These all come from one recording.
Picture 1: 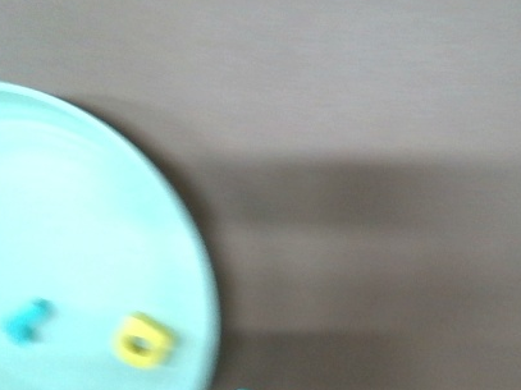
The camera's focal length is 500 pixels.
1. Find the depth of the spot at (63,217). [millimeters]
Looks like 243 mm.
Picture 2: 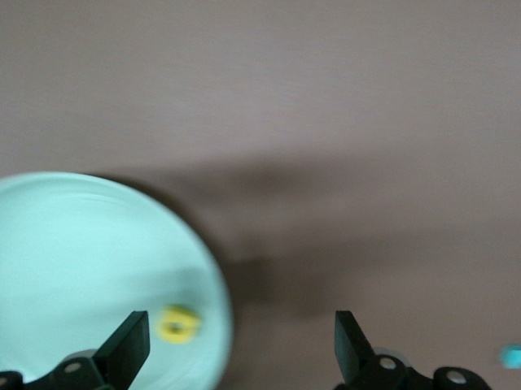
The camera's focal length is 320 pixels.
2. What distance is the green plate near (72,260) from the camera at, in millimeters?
Somewhere near 218 mm.
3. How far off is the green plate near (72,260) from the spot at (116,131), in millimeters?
Roughly 95 mm in a straight line.
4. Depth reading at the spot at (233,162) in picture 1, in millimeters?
It's 229 mm away.
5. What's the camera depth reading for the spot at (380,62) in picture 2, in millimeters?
Maybe 204 mm.
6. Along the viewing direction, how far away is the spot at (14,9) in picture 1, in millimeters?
Around 238 mm.
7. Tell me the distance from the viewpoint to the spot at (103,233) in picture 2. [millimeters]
It's about 215 mm away.
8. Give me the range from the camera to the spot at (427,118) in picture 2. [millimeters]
Looks like 210 mm.
